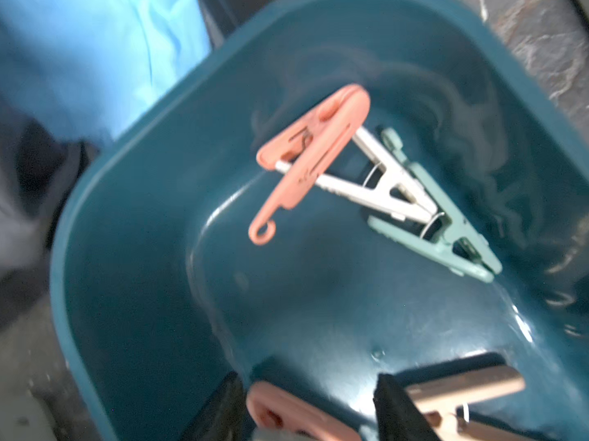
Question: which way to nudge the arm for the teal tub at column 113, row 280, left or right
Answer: Left

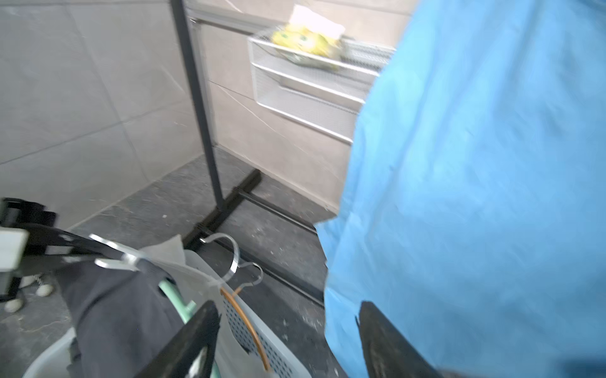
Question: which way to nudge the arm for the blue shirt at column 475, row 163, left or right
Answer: Right

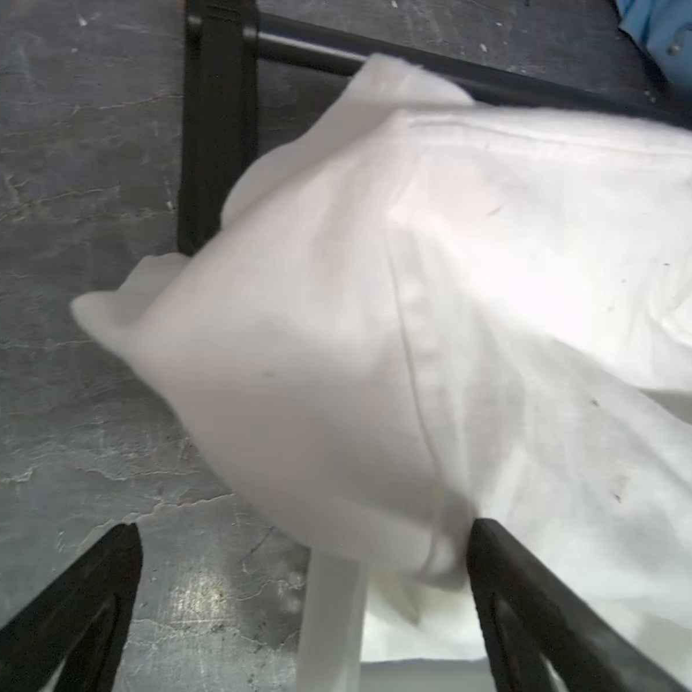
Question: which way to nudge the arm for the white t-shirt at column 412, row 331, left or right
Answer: Right

